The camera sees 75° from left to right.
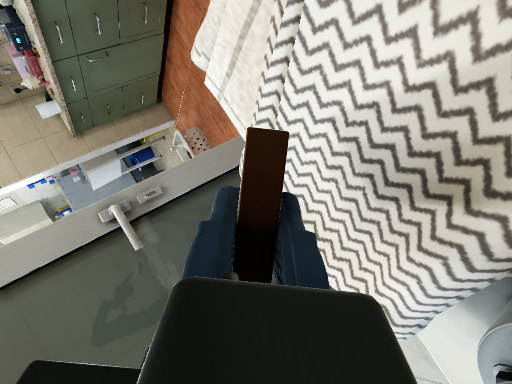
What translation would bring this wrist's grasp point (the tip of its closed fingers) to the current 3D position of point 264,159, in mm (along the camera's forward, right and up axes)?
(-38, 3, 19)

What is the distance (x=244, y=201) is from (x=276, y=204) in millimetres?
13

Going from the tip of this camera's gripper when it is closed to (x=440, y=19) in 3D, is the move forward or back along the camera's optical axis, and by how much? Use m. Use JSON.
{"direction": "back", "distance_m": 0.020}

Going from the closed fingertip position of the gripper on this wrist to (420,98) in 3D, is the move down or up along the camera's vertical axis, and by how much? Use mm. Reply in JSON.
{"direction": "up", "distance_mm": 54}

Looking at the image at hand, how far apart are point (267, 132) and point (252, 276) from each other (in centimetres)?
5.8

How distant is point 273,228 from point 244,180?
2.2 centimetres

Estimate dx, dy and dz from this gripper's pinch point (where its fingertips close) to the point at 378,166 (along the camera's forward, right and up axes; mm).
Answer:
(47, 79, 23)

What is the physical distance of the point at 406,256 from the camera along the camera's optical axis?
221 mm

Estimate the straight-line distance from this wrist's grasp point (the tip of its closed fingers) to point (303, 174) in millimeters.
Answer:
123

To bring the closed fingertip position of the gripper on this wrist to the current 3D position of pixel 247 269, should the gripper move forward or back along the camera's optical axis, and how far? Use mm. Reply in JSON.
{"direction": "back", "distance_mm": 34}

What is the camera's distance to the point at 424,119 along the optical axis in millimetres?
176

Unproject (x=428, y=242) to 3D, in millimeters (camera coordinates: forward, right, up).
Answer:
(200, 103, -30)

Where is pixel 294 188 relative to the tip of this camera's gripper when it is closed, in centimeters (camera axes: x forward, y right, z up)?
(13.3, 3.4, 0.9)

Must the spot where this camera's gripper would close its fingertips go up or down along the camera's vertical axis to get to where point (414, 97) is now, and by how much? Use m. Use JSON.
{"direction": "up", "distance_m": 0.056}

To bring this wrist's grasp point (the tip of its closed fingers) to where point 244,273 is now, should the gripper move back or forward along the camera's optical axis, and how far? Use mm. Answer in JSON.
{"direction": "back", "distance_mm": 34}

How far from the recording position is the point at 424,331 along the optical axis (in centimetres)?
35.4

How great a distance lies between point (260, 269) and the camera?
5.31 inches

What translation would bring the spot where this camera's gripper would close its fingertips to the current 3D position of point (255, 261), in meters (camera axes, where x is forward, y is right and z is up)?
(-0.034, 0.000, -0.022)

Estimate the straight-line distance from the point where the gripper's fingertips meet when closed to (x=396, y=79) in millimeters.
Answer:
100

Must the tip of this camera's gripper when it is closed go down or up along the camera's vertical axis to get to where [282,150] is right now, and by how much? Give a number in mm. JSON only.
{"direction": "up", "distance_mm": 22}
